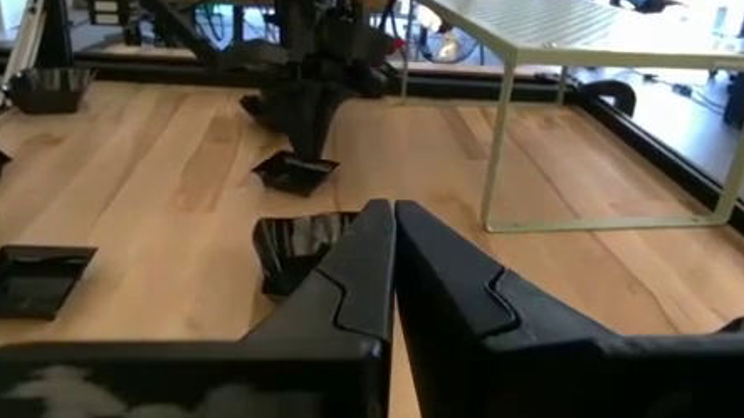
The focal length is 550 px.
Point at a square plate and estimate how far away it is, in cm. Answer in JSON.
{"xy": [294, 175], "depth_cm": 50.3}
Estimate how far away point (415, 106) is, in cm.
72.5
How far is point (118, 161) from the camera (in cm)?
51.7
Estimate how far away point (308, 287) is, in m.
0.07
